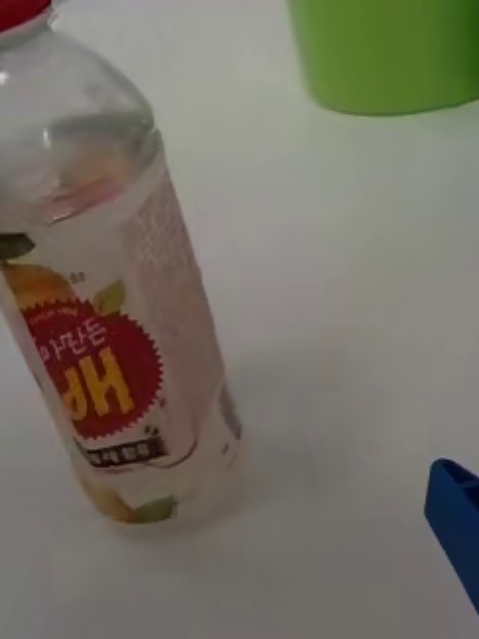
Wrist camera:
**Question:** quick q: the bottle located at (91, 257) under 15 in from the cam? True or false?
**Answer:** true

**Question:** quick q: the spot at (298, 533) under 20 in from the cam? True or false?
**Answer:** true

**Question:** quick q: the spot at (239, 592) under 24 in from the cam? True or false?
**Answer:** true

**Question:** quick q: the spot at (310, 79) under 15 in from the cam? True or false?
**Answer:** false

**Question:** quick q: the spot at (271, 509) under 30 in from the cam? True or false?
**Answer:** true

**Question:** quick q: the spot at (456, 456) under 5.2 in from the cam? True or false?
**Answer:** false

